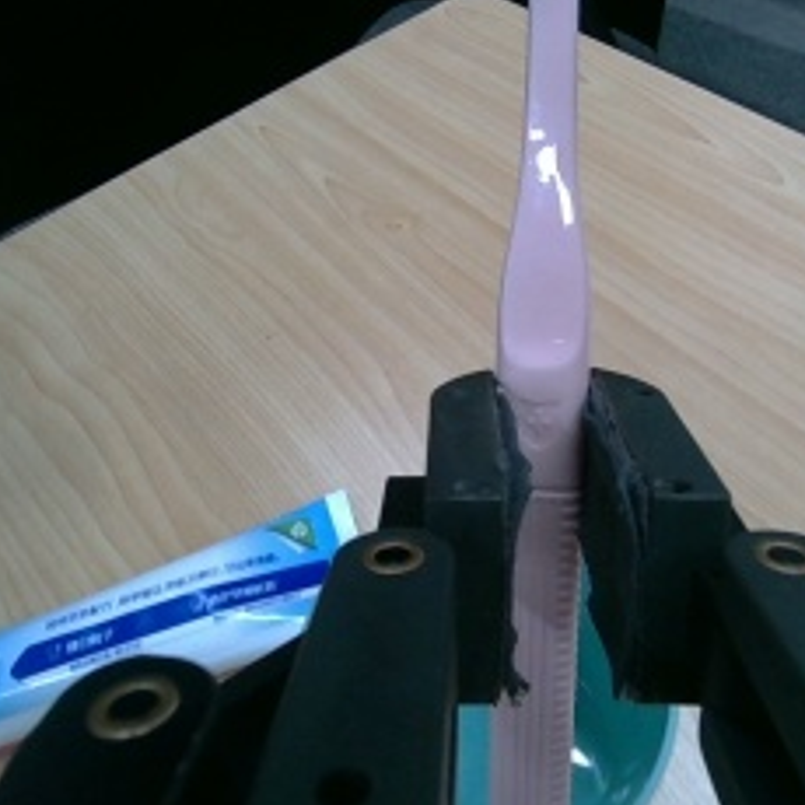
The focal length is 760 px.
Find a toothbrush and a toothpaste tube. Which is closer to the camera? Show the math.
Toothbrush: pixel (544, 278), depth ≈ 9.8 cm
Toothpaste tube: pixel (215, 607), depth ≈ 26.5 cm
Comparison: 9.8 < 26.5
Closer: toothbrush
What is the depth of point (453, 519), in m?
0.077
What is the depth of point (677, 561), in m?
0.077
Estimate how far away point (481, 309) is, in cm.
36.4
